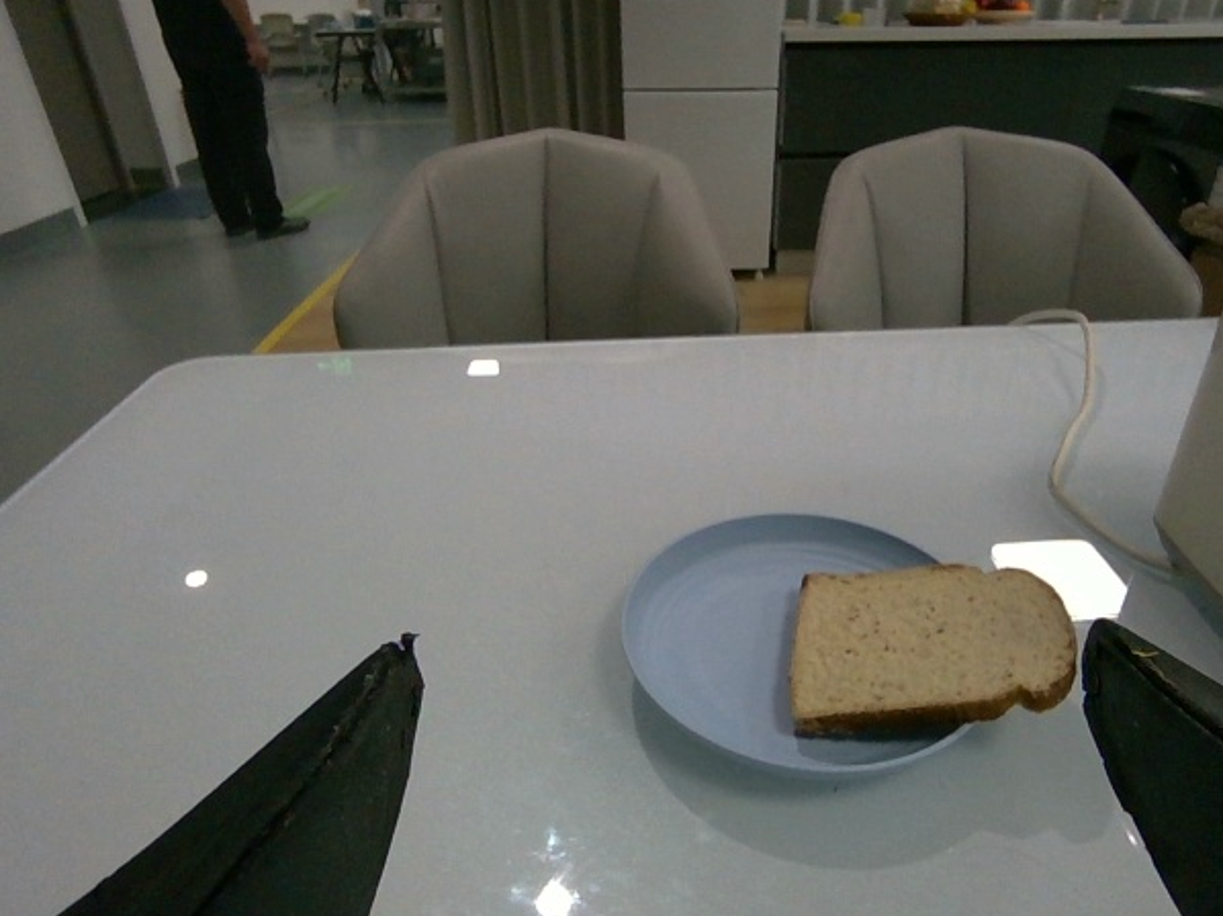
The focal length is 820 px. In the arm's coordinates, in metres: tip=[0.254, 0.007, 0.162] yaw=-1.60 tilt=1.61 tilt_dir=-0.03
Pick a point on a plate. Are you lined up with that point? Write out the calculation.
Plate: pixel (706, 612)
Going straight down, the gripper lands: below the image
Gap right in the image: about 0.031 m
Gap up in the image: about 0.302 m
Image right, in the arm's axes = (cos(yaw), sin(yaw)) = (cos(-1.60), sin(-1.60)) = (-0.029, -1.000)
Image up, in the arm's axes = (-sin(yaw), cos(yaw)) = (1.000, -0.029)
Move = gap right * image right + gap up * image up = 0.031 * (-0.029, -1.000) + 0.302 * (1.000, -0.029) = (0.301, -0.040) m
New position = tip + move = (0.254, 0.007) + (0.301, -0.040) = (0.555, -0.033) m
Length of the move = sqrt(0.301^2 + (-0.040)^2) = 0.304 m
Lined up (within 0.02 m)? 0.304 >= 0.02, so no
